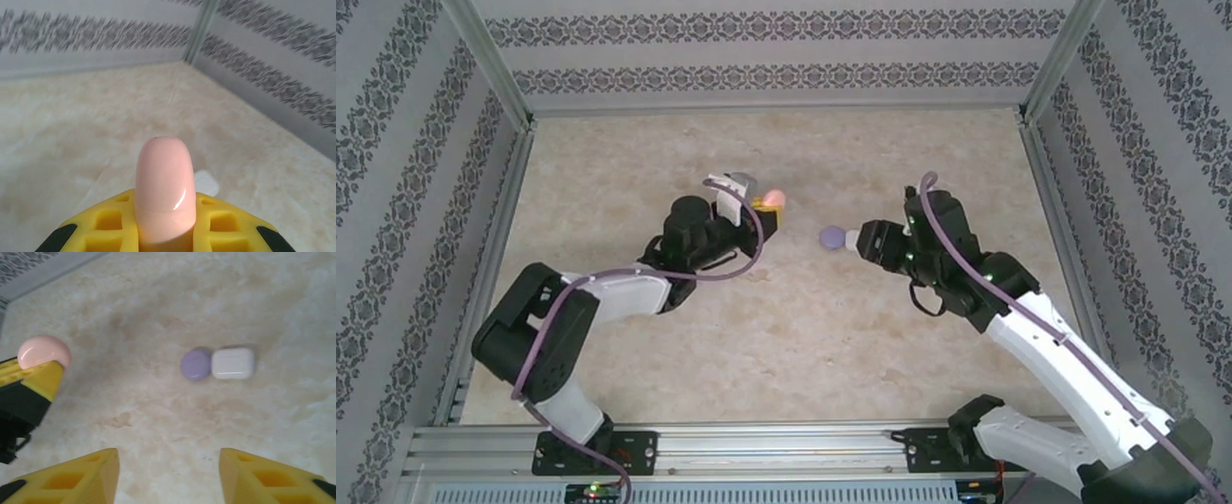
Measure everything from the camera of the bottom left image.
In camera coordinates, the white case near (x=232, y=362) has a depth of 28.7 cm.
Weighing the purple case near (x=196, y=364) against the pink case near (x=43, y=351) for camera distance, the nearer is the pink case.
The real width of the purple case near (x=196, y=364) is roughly 4.6 cm.
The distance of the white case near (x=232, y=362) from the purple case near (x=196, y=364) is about 5.4 cm.
